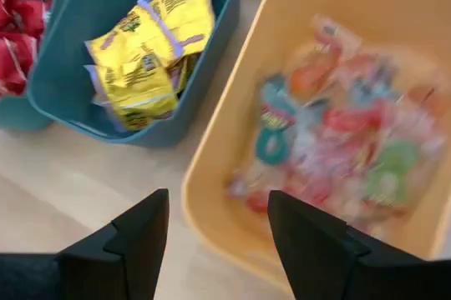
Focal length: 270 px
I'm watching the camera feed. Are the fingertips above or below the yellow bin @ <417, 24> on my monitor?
Below

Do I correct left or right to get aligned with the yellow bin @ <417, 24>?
right

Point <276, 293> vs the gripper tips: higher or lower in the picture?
Lower

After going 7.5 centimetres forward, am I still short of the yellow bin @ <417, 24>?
Yes

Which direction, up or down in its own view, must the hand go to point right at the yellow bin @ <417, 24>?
up

